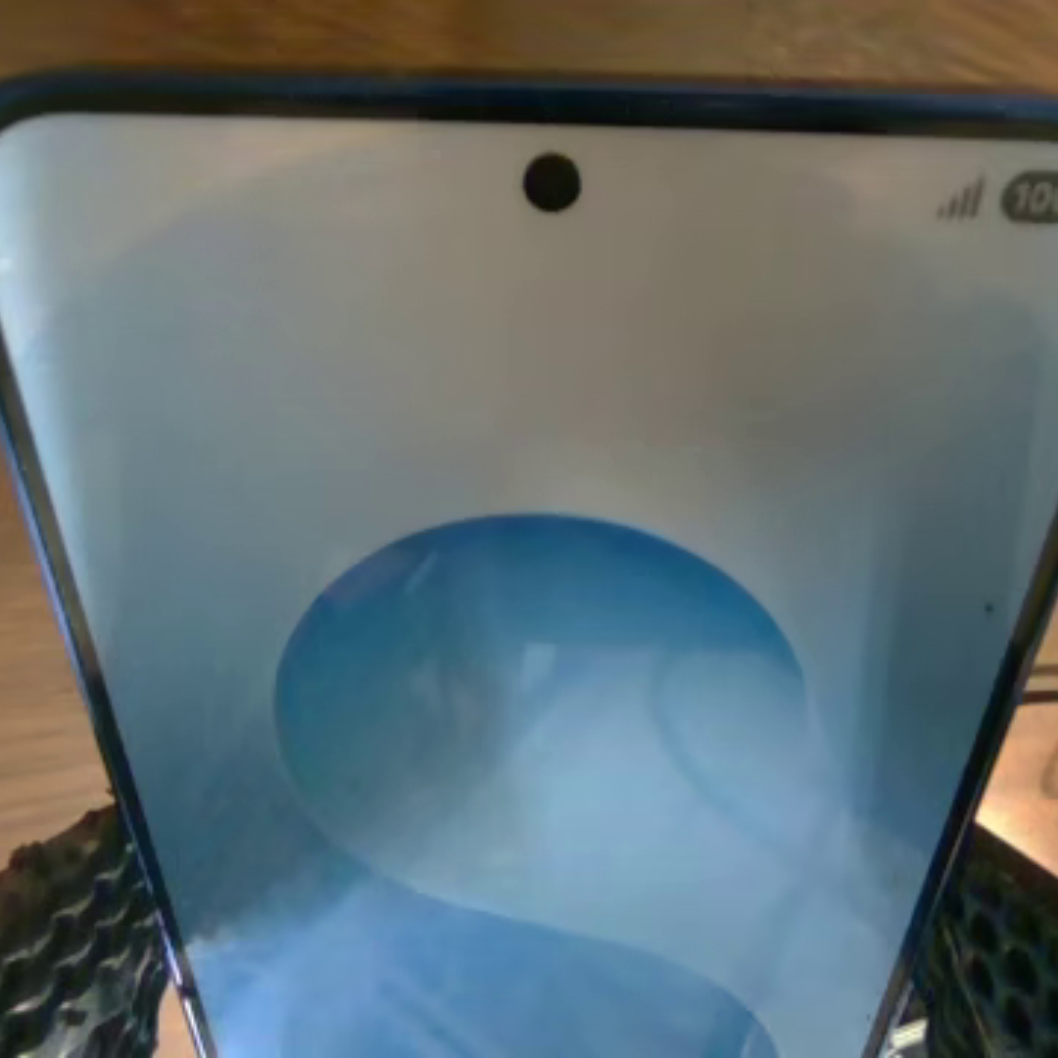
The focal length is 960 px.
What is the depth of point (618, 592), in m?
0.068
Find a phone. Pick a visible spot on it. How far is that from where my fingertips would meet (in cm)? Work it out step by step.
Where the fingertips would meet: at (553, 869), depth ~ 9.5 cm
Phone: at (562, 401), depth ~ 6.1 cm
Forward = object depth - fingertip depth = 6.1 - 9.5 = -3.4 cm
Right of the fingertips ~ 0.1 cm
Down from the fingertips ~ -4.2 cm
Distance = sqrt(forward**2 + right**2 + down**2) = sqrt((-3.4)**2 + 0.1**2 + (-4.2)**2) = 5.4 cm
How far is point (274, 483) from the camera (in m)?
0.064
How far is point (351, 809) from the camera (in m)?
0.080
